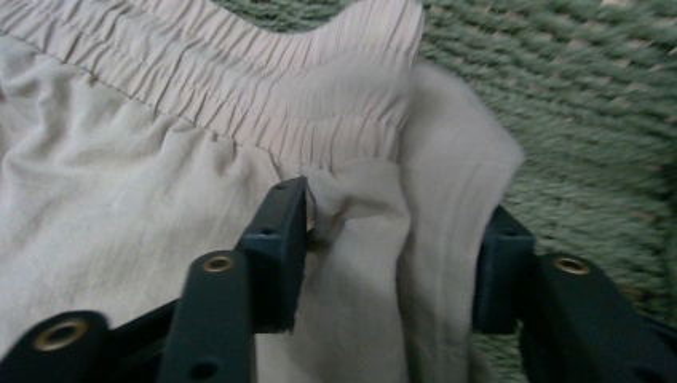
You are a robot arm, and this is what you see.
[request] Which is further into the scene, the spot at pixel (x=128, y=270) or the spot at pixel (x=665, y=153)?
[reply] spot at pixel (x=665, y=153)
[request] Need depth of the spot at pixel (x=181, y=205) from the camera. In centimeters, please. Digits only.
[reply] 10
[request] Of the two, the spot at pixel (x=415, y=256) and the spot at pixel (x=45, y=144), which is closest to the camera?
[reply] spot at pixel (x=415, y=256)
[request] What's the camera depth reading for the spot at pixel (x=620, y=169)? In centimeters, please. Digits only.
[reply] 13
[request] How far does the spot at pixel (x=181, y=205) sit from the spot at pixel (x=128, y=270)? In centimeters, please. Digits only.
[reply] 2
[request] please estimate depth for the spot at pixel (x=72, y=302)
In centimeters, please. Digits only.
[reply] 9
[request] Any idea how far the spot at pixel (x=665, y=153) is from the spot at pixel (x=72, y=302)? In centimeters, please. Digits only.
[reply] 21
